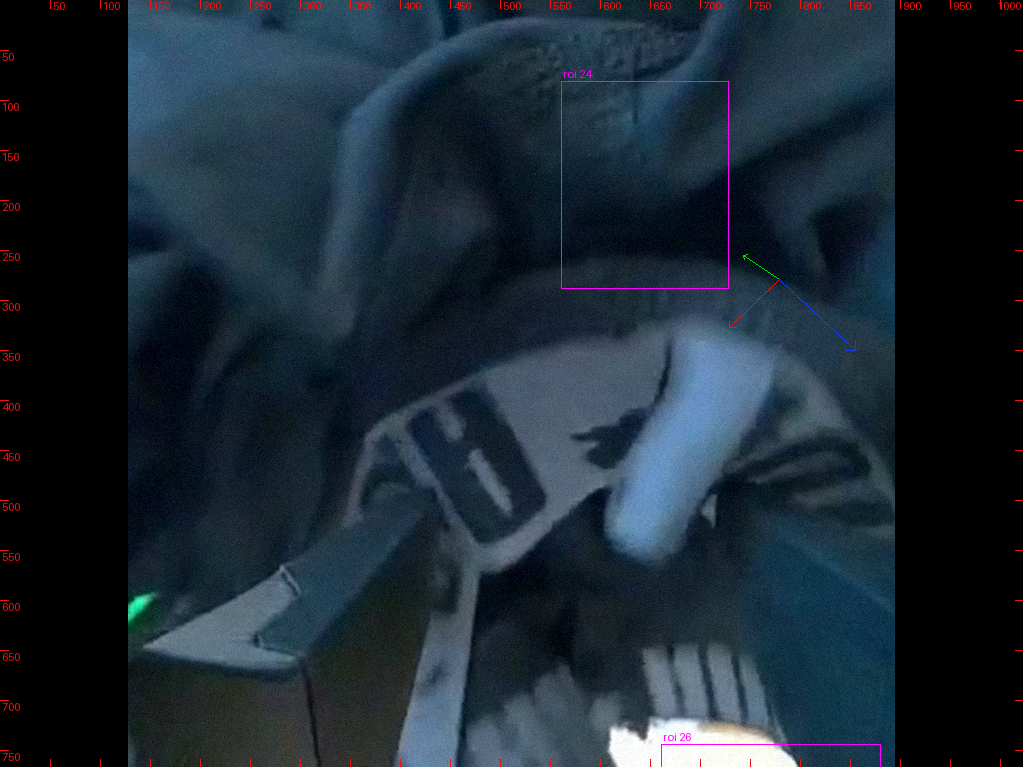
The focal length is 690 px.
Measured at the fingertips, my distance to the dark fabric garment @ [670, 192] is 0.050m.
